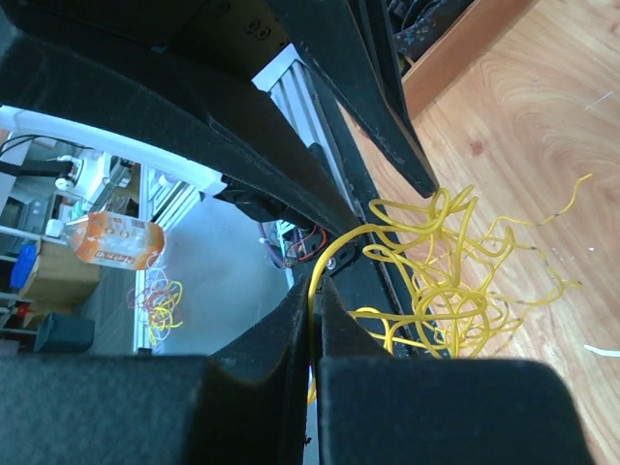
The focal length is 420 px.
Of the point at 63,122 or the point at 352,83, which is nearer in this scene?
the point at 352,83

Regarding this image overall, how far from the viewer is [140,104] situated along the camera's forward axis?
10.9cm

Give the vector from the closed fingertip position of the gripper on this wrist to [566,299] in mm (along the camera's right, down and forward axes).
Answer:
(187, 31, 147)

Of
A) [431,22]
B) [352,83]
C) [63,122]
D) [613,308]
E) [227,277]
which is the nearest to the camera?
[352,83]

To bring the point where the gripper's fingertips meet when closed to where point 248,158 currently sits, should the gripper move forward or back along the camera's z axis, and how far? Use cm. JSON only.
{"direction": "back", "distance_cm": 2.1}

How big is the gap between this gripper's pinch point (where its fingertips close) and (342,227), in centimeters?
2.3

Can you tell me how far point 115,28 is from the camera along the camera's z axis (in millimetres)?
108

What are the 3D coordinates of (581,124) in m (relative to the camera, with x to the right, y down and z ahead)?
(0.221, -0.088, 0.324)

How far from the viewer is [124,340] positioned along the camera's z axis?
124.54 inches

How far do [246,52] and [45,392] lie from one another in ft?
0.454

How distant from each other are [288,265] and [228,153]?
1.418ft

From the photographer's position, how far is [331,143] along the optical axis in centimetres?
57.8

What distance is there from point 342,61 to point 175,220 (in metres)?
0.821

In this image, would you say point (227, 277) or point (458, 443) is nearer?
point (458, 443)

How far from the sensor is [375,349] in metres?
0.081

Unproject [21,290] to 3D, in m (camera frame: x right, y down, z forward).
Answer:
(-2.561, 0.513, 3.832)

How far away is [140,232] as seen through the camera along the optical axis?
842 millimetres

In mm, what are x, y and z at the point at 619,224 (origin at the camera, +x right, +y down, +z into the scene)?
(222, -6, 284)

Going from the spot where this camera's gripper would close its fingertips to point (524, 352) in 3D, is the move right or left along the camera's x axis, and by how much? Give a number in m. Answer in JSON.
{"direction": "right", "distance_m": 0.161}

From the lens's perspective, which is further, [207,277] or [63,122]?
[207,277]

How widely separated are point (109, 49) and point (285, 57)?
65.9cm

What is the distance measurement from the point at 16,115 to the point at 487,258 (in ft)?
1.316

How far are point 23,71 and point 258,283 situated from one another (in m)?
0.519

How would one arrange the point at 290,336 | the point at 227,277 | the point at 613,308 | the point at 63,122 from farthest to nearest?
the point at 227,277 > the point at 63,122 > the point at 613,308 > the point at 290,336

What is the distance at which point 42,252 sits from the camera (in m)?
3.807

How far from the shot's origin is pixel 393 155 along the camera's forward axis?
0.427 ft

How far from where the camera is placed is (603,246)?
0.288 metres
